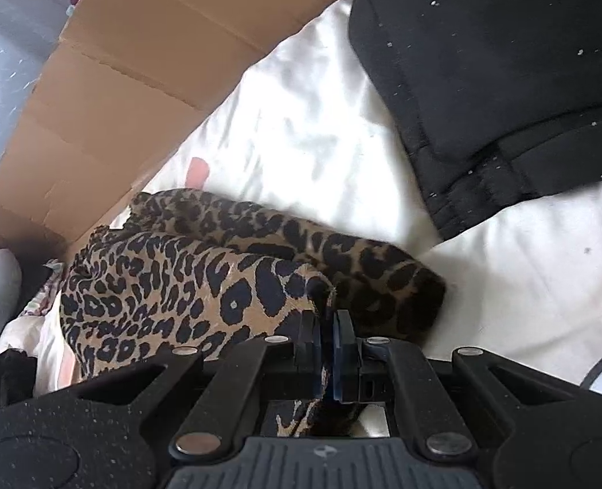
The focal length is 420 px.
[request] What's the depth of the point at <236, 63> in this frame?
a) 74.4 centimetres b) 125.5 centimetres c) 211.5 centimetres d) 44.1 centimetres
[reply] d)
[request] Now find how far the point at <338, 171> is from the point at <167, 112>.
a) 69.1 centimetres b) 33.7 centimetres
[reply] b)
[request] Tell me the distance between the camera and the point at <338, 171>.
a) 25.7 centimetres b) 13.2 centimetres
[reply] a)
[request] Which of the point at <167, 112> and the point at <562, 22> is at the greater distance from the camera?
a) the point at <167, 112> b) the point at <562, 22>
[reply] a)
